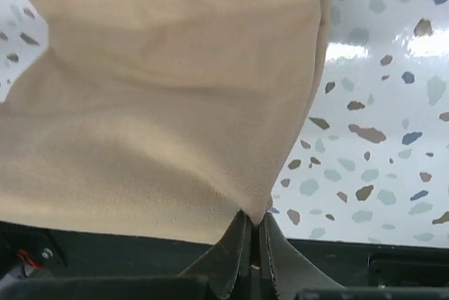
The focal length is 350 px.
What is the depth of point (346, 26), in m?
0.239
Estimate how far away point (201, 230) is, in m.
0.152
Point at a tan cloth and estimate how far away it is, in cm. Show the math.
Location: (187, 97)
Edge pixels: (16, 82), (309, 105)
Span in the image = sqrt((309 - 16)^2 + (105 - 82)^2) = 294 px
Actual span ≈ 21.5 cm
Depth = focal length * actual span / span in the image = 350 * 21.5 / 294 = 25.6 cm
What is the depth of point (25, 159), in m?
0.180
